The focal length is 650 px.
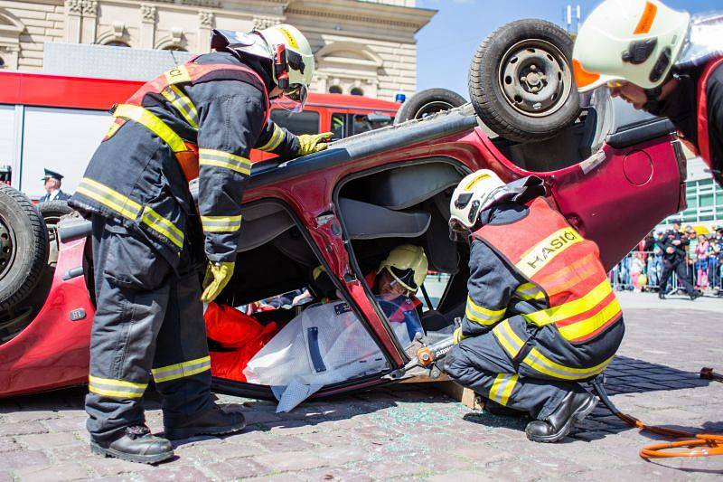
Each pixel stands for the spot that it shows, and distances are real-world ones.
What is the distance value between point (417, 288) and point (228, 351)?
3.94 feet

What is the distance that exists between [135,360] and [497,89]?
242 centimetres

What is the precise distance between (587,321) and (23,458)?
92.5 inches

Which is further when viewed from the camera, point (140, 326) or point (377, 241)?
point (377, 241)

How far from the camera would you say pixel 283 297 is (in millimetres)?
5980

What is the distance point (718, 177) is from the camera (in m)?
2.26

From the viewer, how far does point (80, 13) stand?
2384 cm

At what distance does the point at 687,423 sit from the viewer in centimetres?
315

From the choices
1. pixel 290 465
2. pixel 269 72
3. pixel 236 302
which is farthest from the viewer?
pixel 236 302

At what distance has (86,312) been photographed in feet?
10.1

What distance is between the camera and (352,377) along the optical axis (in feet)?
11.6

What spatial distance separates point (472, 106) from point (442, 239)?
845mm

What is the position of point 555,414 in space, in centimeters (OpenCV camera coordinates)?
(85, 76, 282)

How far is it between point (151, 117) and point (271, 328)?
1630 millimetres

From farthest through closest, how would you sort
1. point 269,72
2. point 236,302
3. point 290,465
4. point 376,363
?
point 236,302 > point 376,363 > point 269,72 > point 290,465

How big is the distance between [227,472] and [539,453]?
1.26m

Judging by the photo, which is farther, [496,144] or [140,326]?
[496,144]

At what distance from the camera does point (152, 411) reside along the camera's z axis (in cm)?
326

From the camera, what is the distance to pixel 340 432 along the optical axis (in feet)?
9.55

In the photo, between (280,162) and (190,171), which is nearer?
(190,171)

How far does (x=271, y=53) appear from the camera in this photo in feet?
9.75

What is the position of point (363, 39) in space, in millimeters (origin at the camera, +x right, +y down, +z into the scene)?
(98, -8724, 27984)

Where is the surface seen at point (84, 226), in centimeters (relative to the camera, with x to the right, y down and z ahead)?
(-133, -7, 310)
